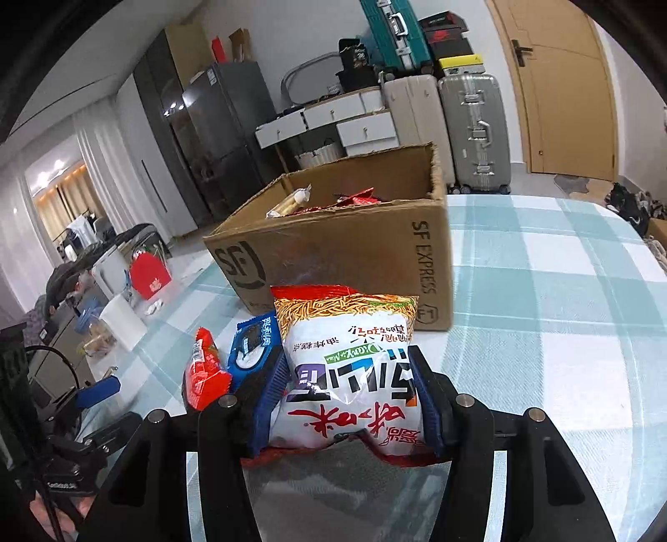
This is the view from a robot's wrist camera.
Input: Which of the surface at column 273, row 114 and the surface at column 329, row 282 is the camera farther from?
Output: the surface at column 273, row 114
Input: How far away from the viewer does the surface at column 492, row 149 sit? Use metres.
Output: roughly 1.274 m
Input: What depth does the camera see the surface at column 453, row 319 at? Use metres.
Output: roughly 0.203 m
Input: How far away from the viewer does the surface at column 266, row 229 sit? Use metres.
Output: roughly 0.182 m
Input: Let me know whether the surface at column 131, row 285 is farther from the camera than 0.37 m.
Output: yep
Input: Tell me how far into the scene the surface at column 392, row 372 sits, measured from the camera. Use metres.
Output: roughly 0.095 m
